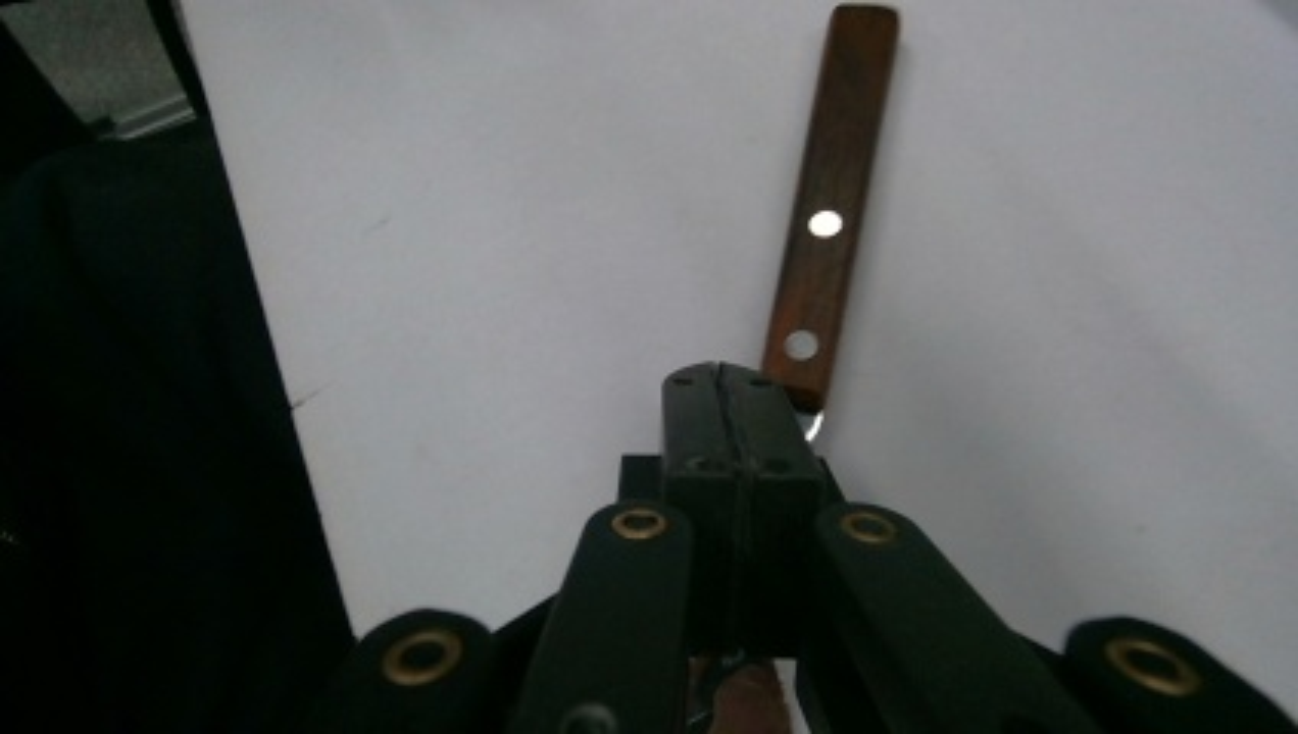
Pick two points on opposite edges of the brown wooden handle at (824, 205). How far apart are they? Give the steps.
Physical span ≈ 1.3 cm
Edge pixels: (796, 200), (862, 213)
Span in pixels = √((862 − 796)² + (213 − 200)²) = 67 px
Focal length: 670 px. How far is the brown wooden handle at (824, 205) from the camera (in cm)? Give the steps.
Depth = focal length × physical span ÷ span in pixels = 670 × 1.3 ÷ 67 = 13.0 cm
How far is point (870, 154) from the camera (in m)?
0.14
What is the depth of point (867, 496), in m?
0.12
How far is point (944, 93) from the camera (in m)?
0.15
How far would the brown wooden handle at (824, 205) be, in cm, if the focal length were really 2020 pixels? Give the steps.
Depth = focal length × physical span ÷ span in pixels = 2020 × 1.3 ÷ 67 = 39.2 cm
